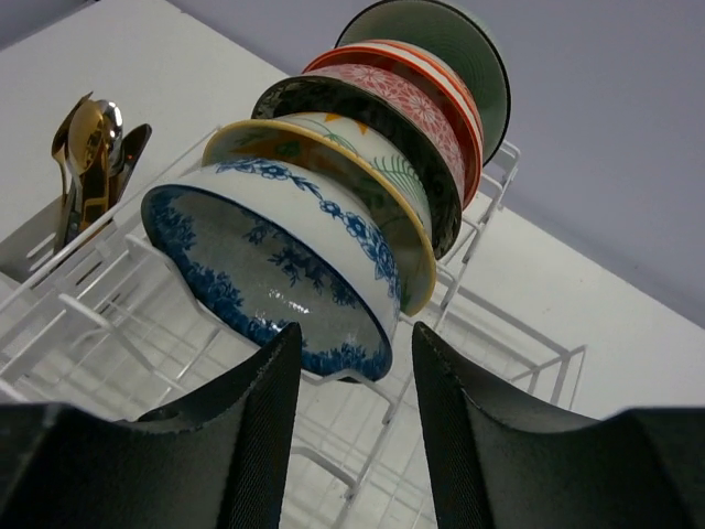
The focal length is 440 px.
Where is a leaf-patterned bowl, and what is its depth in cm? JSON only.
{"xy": [272, 245], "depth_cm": 21.7}
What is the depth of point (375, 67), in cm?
18.9
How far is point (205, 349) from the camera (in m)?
0.437
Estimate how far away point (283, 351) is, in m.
0.118
